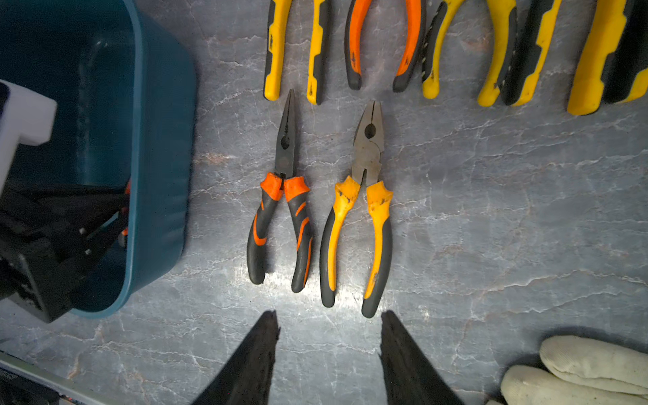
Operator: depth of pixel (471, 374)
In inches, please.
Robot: Approximately 7.5 in
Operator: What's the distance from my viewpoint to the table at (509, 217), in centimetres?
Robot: Approximately 17.5 cm
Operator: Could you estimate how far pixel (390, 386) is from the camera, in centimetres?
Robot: Approximately 8.2 cm
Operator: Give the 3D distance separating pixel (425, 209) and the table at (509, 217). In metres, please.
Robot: Approximately 0.060 m
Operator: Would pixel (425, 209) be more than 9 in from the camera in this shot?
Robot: No
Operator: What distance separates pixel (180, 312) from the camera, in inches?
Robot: Approximately 9.8 in
